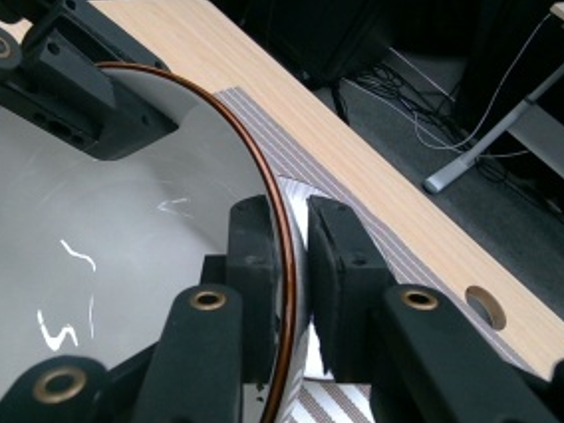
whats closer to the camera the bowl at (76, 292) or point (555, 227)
bowl at (76, 292)

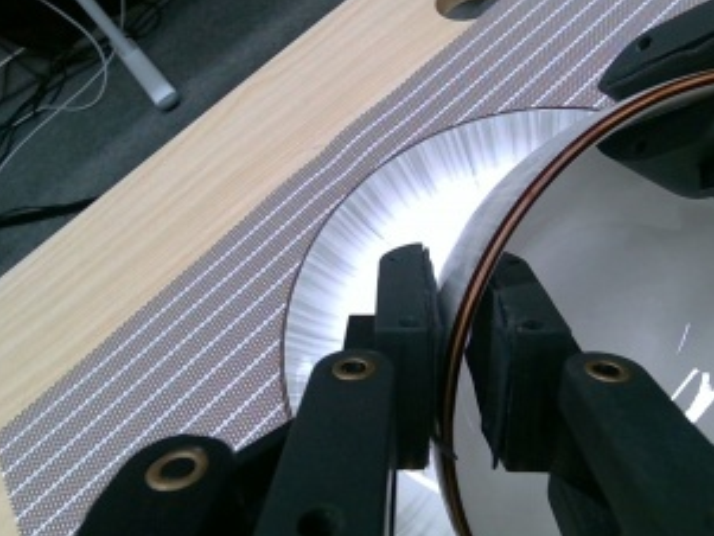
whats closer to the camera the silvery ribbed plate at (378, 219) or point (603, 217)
point (603, 217)

